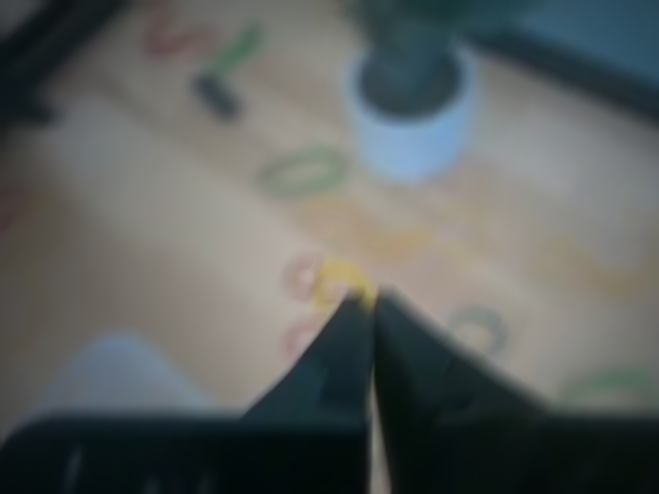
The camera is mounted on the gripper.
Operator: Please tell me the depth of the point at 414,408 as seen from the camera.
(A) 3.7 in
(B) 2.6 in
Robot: (B) 2.6 in
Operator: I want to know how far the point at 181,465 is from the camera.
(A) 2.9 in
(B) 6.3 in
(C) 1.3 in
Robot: (C) 1.3 in
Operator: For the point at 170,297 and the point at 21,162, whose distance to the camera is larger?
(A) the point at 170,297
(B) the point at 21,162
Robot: (B) the point at 21,162
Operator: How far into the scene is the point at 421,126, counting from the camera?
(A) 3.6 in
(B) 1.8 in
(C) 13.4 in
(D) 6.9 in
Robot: (C) 13.4 in
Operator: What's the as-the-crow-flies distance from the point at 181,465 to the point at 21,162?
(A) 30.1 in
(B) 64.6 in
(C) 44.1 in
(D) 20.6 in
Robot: (D) 20.6 in
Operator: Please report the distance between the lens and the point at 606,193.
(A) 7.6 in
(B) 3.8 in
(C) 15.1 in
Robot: (C) 15.1 in
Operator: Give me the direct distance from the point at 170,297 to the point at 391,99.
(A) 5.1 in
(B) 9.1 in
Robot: (B) 9.1 in
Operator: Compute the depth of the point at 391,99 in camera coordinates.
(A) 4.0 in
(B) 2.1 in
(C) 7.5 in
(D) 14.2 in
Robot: (D) 14.2 in
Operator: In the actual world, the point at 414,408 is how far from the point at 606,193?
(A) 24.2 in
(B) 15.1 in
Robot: (B) 15.1 in
